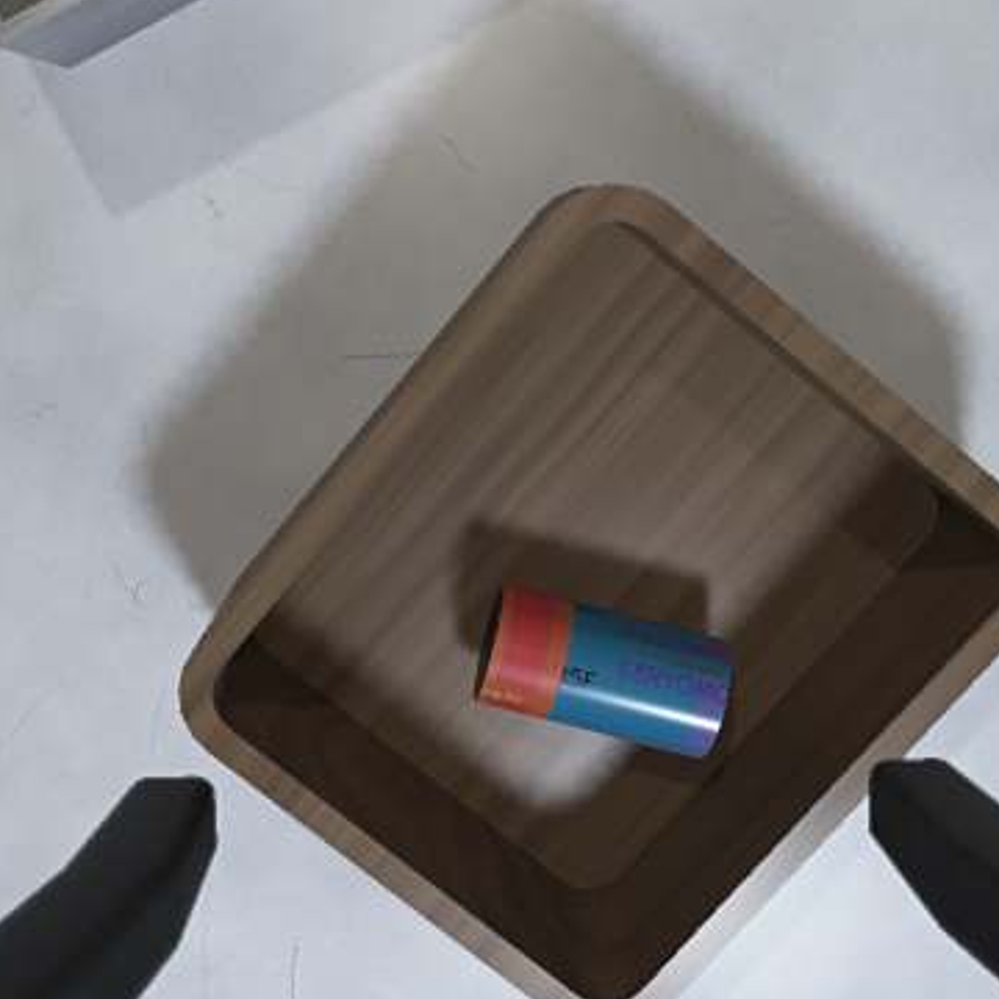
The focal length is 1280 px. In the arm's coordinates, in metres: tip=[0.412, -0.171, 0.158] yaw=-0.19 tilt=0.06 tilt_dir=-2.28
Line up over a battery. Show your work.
Battery: pixel (603, 670)
Where the gripper would land: (511, 507)
Offset right in the picture: about 0.018 m
Offset up in the picture: about -0.028 m
Picture right, in the arm's axes = (cos(yaw), sin(yaw)) = (cos(-0.19), sin(-0.19)) = (0.982, -0.189)
Picture up, in the arm's axes = (-sin(yaw), cos(yaw)) = (0.189, 0.982)
Move = offset right * picture right + offset up * picture up = 0.018 * (0.982, -0.189) + (-0.028) * (0.189, 0.982) = (0.012, -0.031) m
Goal = tip + move = (0.412, -0.171) + (0.012, -0.031) = (0.424, -0.202) m
Distance to move = sqrt(0.012^2 + (-0.031)^2) = 0.033 m
Already lined up (within 0.02 m)? 0.033 >= 0.02, so no
